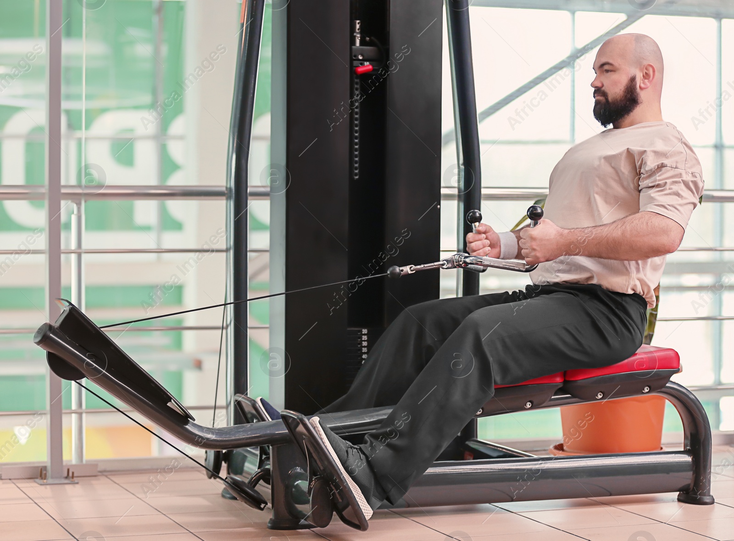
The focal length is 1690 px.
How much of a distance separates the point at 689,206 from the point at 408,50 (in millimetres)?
1213

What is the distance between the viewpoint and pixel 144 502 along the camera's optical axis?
4.30m

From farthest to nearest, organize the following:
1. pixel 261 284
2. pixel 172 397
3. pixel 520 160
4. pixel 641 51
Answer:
pixel 520 160, pixel 261 284, pixel 641 51, pixel 172 397

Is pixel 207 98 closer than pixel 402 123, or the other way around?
pixel 402 123

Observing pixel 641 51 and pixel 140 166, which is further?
pixel 140 166

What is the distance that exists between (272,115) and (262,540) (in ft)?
5.37

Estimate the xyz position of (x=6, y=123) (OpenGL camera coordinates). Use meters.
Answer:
(-4.71, 1.92, -22.03)

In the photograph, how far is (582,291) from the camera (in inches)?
157

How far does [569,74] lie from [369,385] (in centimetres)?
1016

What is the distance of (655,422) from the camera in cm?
472

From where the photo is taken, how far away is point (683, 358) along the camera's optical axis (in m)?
18.8

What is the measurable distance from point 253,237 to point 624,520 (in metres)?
13.0

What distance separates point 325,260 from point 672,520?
1.26 metres

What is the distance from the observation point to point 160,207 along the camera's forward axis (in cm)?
2037

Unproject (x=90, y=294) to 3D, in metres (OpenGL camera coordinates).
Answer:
(-3.38, -0.29, -20.62)

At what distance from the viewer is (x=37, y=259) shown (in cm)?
1845

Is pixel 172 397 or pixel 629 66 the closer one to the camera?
pixel 172 397

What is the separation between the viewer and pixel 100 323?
51.7 feet

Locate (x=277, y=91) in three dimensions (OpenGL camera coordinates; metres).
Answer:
(-0.25, 0.50, -4.76)

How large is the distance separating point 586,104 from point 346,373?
469 inches

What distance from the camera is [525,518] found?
13.2ft

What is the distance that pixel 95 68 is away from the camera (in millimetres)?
22625

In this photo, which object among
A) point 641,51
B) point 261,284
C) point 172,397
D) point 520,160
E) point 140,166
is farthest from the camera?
point 520,160
